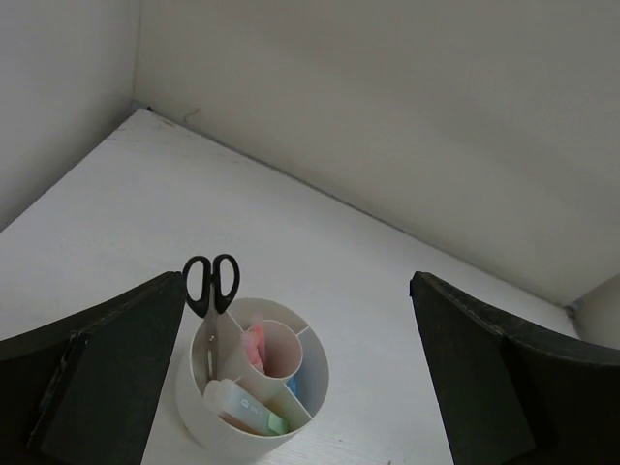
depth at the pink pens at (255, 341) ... 35 centimeters
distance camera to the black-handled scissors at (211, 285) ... 38 centimeters
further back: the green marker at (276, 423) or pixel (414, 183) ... Pixel (414, 183)
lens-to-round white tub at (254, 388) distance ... 35 centimeters
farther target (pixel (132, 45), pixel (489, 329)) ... Pixel (132, 45)
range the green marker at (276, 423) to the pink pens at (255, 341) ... 8 centimeters
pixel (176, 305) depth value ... 14 centimeters
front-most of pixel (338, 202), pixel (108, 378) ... Pixel (108, 378)
